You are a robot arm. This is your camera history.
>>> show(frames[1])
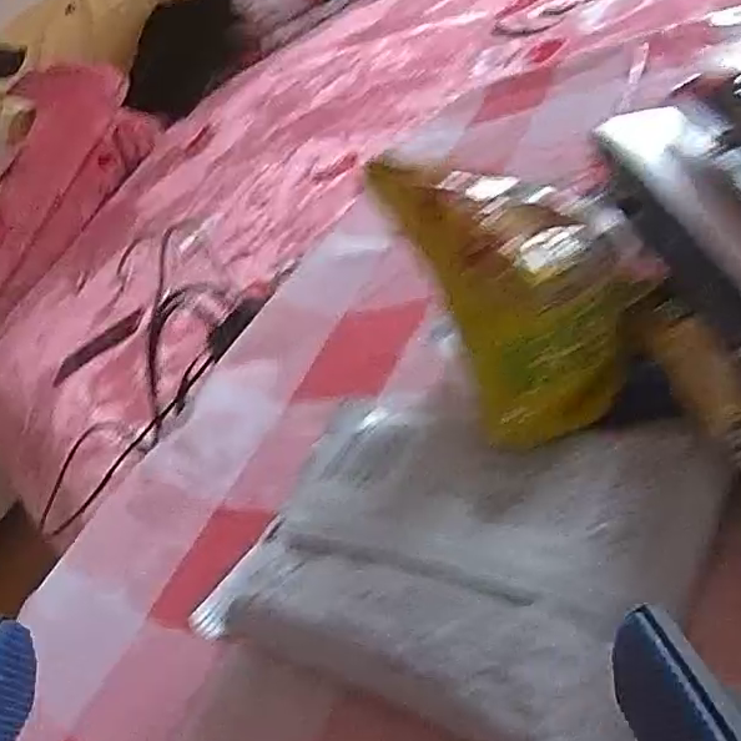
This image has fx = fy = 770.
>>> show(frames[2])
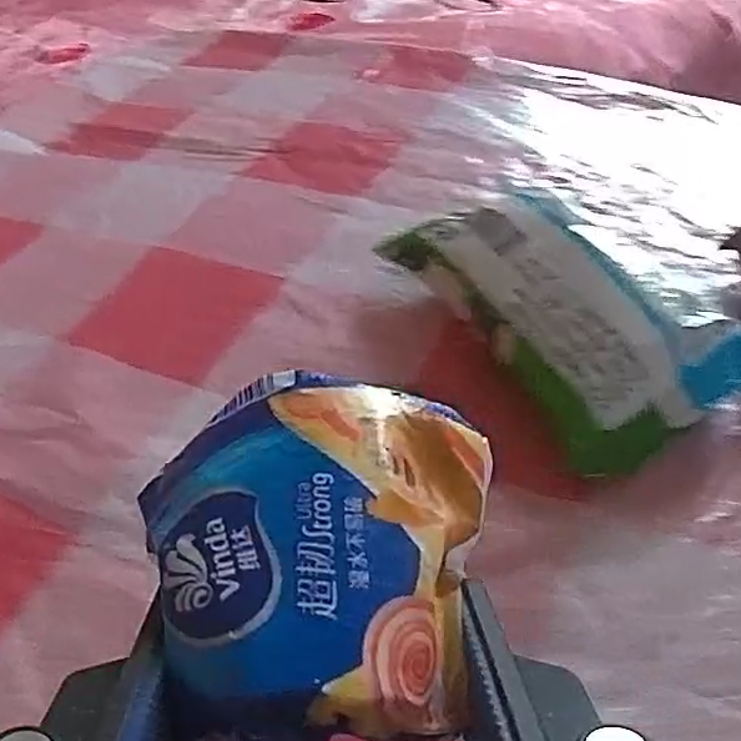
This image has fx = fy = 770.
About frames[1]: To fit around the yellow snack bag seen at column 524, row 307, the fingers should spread 5.0 cm.
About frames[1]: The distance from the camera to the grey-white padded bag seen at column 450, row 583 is 18.4 cm.
